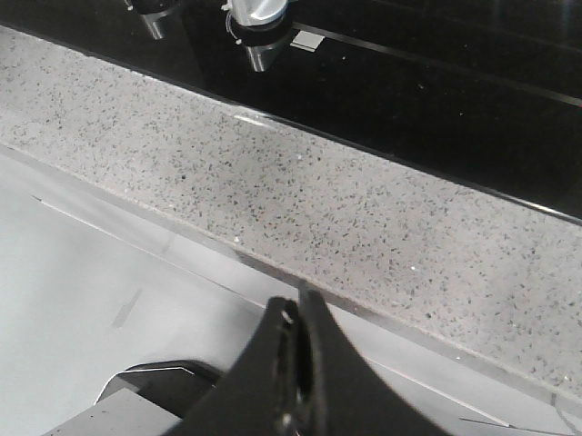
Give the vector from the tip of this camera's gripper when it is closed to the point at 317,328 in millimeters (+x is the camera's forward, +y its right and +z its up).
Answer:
(-23, 3, 7)

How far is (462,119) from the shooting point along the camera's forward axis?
267mm

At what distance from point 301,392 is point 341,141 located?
0.643 ft

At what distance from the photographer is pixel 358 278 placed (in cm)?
24.3

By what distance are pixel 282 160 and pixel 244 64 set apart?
0.256 feet

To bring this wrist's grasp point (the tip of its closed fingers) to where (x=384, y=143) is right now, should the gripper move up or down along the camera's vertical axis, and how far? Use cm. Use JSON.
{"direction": "up", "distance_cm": 7.0}

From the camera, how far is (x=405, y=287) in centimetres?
23.8

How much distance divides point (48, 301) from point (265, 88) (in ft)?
3.17

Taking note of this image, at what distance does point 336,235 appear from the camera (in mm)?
254

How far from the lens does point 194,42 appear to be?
32.0cm

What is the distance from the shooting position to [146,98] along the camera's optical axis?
309 millimetres

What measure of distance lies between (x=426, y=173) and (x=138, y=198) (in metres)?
0.17

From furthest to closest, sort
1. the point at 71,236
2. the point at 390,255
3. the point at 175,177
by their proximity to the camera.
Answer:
the point at 71,236 → the point at 175,177 → the point at 390,255

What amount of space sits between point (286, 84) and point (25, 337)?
100.9cm

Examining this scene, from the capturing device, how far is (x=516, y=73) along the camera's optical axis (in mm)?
274

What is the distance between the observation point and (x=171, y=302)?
3.307ft

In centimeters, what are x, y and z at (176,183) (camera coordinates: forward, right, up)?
(28.0, -6.9, 1.5)

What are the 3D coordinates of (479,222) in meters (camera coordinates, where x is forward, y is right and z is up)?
(0.247, 0.105, -0.009)

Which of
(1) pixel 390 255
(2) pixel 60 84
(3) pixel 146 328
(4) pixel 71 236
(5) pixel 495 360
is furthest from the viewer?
(4) pixel 71 236

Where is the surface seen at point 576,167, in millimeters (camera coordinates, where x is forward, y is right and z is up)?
(246, 157, 22)

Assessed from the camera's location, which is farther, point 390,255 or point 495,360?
point 390,255

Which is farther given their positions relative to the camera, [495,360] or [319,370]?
[495,360]

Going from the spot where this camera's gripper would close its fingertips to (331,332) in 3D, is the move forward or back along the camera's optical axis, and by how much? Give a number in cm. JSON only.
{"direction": "back", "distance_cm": 2.5}

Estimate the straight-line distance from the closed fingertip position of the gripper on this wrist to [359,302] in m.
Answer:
0.13

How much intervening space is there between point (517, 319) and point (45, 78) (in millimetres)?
343

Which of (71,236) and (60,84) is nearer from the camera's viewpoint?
(60,84)

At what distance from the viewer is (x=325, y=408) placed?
0.07 m
